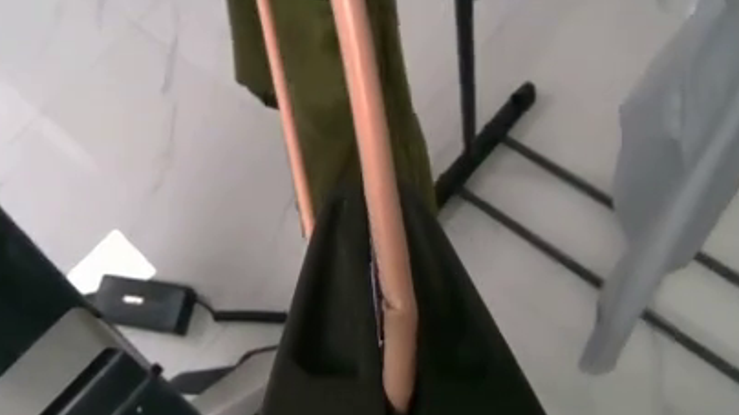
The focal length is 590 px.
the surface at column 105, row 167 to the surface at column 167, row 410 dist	1017 millimetres
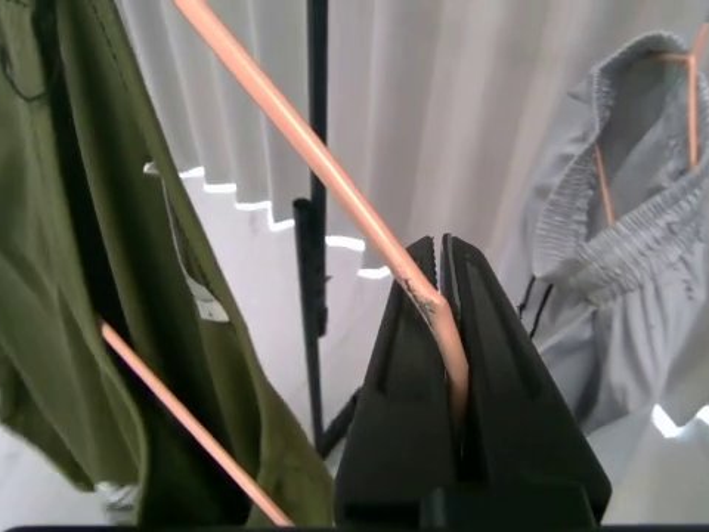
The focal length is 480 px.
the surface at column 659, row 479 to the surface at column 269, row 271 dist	1249 millimetres
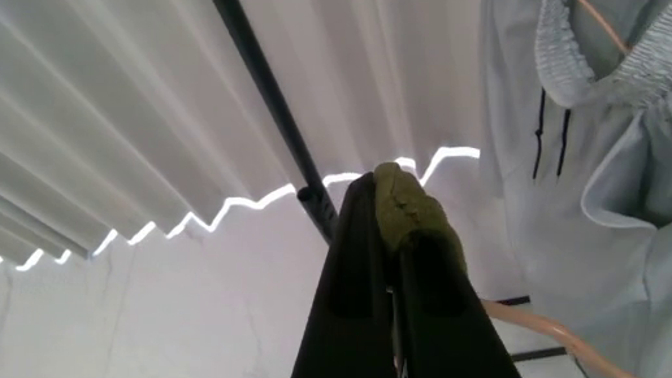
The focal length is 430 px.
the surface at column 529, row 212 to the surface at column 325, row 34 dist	702 millimetres
